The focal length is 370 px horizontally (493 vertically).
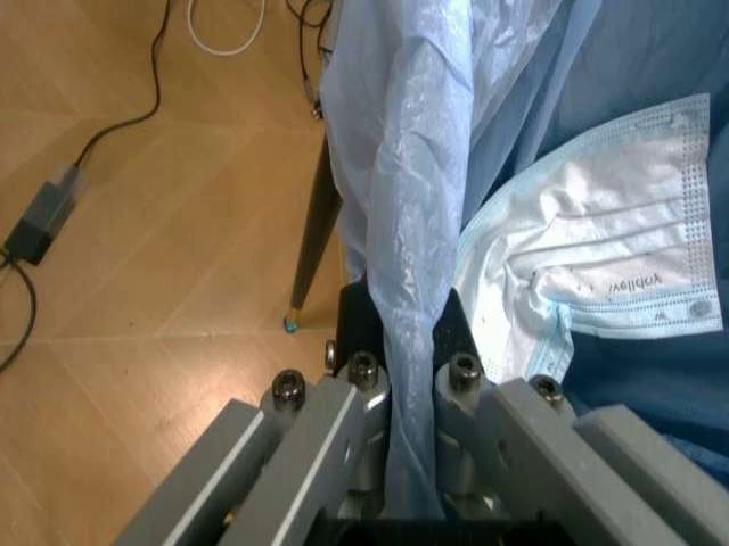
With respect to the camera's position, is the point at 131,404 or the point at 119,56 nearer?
the point at 131,404

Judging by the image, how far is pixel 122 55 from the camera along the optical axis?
0.900 meters

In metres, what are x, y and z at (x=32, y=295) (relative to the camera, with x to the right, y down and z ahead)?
(-0.664, 0.033, 0.729)

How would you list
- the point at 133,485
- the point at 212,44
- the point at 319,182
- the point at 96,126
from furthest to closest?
the point at 212,44 > the point at 96,126 > the point at 133,485 > the point at 319,182

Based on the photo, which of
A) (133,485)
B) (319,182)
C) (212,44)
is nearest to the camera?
(319,182)

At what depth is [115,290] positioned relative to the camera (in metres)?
0.764

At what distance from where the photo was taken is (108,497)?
67.1 cm

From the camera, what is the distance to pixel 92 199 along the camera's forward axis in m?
0.801

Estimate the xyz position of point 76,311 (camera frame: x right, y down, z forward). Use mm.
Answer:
(-582, 57, 739)

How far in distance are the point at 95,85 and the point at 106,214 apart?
257 mm

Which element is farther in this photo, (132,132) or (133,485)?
(132,132)

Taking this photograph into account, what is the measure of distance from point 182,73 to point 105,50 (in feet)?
0.594

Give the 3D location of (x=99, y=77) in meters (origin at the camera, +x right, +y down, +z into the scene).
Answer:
(-0.633, -0.351, 0.873)

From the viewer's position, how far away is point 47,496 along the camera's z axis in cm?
65.3

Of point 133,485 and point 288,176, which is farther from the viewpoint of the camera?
point 288,176

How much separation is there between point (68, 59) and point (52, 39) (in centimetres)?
5.6

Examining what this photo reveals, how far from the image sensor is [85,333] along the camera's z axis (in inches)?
28.82

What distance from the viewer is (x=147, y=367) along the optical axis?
0.740 m

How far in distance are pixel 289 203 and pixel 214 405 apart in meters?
0.384

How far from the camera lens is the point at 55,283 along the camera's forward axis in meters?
0.743

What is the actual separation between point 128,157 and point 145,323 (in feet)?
0.991

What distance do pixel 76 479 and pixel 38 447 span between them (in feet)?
0.272

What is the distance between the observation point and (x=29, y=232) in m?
0.732
